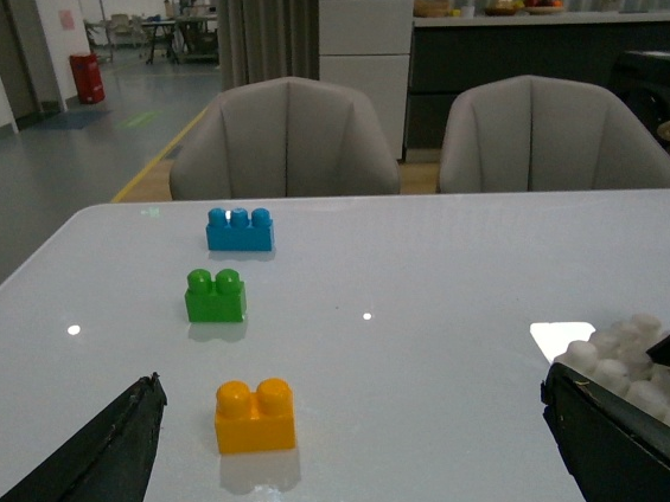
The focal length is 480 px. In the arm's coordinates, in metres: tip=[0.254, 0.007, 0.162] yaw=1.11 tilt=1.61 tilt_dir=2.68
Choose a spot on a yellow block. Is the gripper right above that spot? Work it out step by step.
Yellow block: pixel (255, 417)
Going straight down, the gripper lands: below the picture
Gap right in the picture ≈ -0.036 m
Gap up in the picture ≈ 0.196 m
Picture right, in the arm's axes = (cos(yaw), sin(yaw)) = (cos(1.11), sin(1.11)) = (0.445, 0.896)
Picture up, in the arm's axes = (-sin(yaw), cos(yaw)) = (-0.896, 0.445)
Move = gap right * picture right + gap up * picture up = -0.036 * (0.445, 0.896) + 0.196 * (-0.896, 0.445) = (-0.192, 0.055) m
Goal = tip + move = (0.254, 0.007) + (-0.192, 0.055) = (0.062, 0.062) m
Distance to move = sqrt((-0.192)^2 + 0.055^2) = 0.200 m
Lined up (within 0.02 m)? 0.200 >= 0.02, so no
